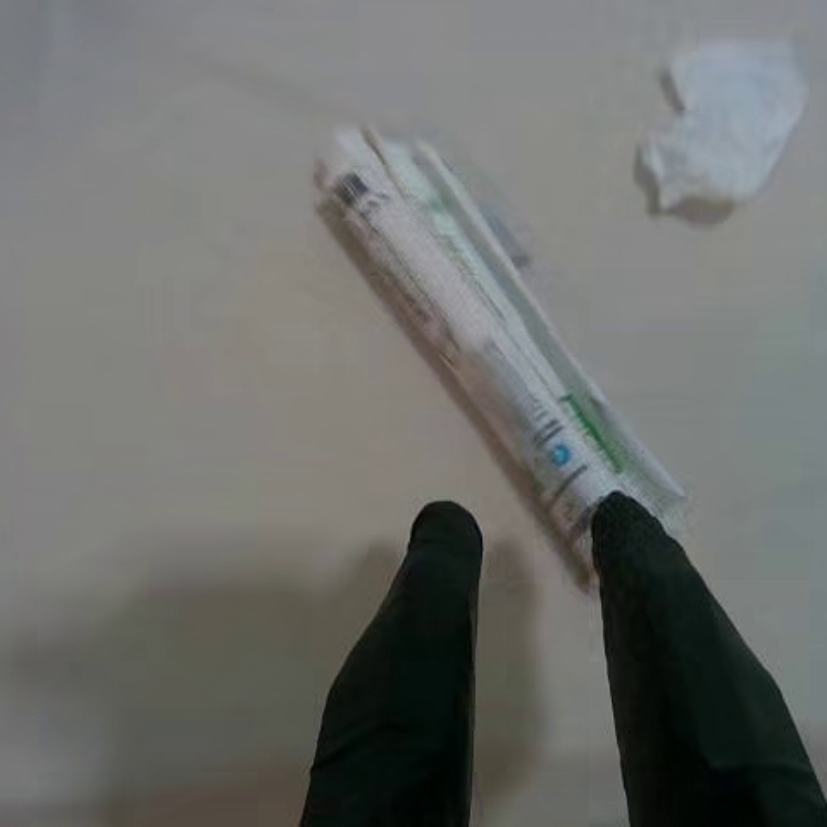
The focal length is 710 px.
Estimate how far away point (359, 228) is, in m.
0.182
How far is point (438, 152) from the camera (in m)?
0.200
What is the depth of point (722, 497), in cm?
16.3
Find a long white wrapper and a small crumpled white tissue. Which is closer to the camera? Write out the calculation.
Long white wrapper: pixel (490, 362), depth ≈ 16.7 cm
Small crumpled white tissue: pixel (722, 124), depth ≈ 19.9 cm
Comparison: 16.7 < 19.9
Closer: long white wrapper
